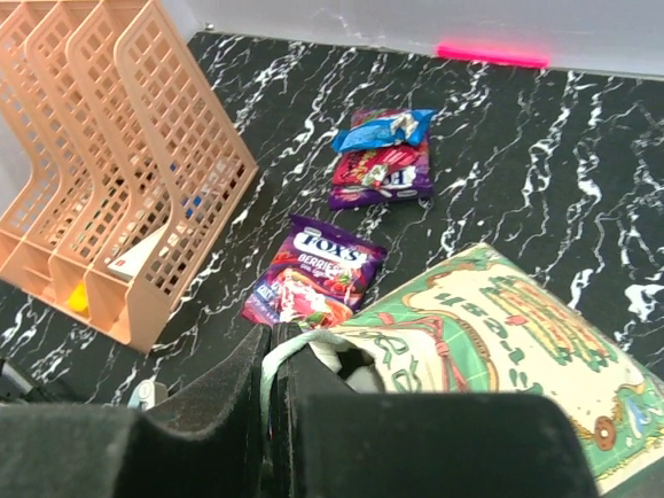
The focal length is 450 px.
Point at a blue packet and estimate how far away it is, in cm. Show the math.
Location: (400, 126)
Edges: (338, 133), (429, 126)
Size in the image = √((429 - 338)² + (133 - 126)²) = 91 px
Actual size ≈ 11.1 cm
Depth = focal length · actual size / size in the image = 450 · 11.1 / 91 = 54.9 cm
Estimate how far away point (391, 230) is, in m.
0.559
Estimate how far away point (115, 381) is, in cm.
59.3
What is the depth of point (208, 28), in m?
0.930
